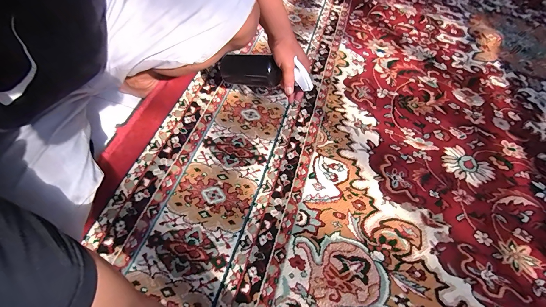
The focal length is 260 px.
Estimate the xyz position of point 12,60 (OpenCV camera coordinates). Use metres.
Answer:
(-0.206, -0.074, 0.204)

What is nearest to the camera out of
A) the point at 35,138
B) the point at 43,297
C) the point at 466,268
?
the point at 43,297

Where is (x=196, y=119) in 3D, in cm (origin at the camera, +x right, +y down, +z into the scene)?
(-20.0, -8.9, 68.0)

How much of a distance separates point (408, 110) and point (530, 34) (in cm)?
84.7

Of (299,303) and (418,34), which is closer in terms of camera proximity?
(299,303)

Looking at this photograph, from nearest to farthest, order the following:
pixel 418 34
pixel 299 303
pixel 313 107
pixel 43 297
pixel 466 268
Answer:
1. pixel 43 297
2. pixel 299 303
3. pixel 466 268
4. pixel 313 107
5. pixel 418 34

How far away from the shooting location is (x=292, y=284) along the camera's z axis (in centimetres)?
50.6

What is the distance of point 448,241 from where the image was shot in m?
0.579

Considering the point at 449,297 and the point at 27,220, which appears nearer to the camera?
the point at 27,220

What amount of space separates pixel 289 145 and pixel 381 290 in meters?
0.378

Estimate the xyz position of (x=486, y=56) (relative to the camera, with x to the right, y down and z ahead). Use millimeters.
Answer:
(809, -370, 981)

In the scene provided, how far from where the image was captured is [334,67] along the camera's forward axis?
0.861 metres

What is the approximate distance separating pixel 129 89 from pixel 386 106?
723mm

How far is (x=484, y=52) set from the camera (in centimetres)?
98.9

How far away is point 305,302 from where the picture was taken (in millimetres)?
491

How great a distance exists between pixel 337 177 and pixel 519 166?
20.47 inches

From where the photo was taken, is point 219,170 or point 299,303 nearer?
point 299,303

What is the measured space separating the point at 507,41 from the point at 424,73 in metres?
0.481

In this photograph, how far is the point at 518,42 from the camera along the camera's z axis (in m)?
1.035

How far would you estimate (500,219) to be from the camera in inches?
24.33

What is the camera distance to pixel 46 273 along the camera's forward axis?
0.571ft

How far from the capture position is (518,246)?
0.586 metres

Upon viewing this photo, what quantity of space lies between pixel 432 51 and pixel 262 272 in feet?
3.186
